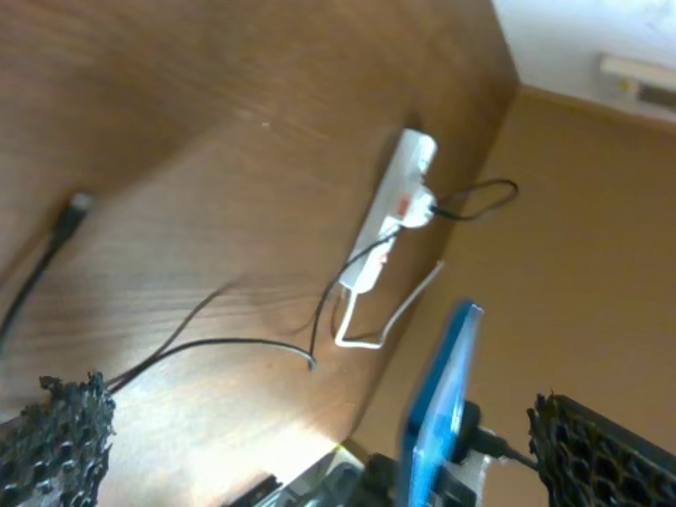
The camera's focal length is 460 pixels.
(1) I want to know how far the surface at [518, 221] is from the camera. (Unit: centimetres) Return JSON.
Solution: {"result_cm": 85.0}
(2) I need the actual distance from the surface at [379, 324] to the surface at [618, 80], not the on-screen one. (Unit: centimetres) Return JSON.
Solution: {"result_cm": 50.2}
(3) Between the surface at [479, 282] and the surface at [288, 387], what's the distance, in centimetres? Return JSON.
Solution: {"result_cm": 45.8}
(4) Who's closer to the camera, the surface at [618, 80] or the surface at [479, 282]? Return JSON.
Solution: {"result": "surface at [618, 80]"}
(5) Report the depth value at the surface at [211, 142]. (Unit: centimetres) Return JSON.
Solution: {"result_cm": 30.5}
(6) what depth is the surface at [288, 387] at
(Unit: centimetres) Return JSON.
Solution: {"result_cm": 59.0}
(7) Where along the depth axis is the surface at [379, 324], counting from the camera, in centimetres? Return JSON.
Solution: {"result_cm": 78.4}
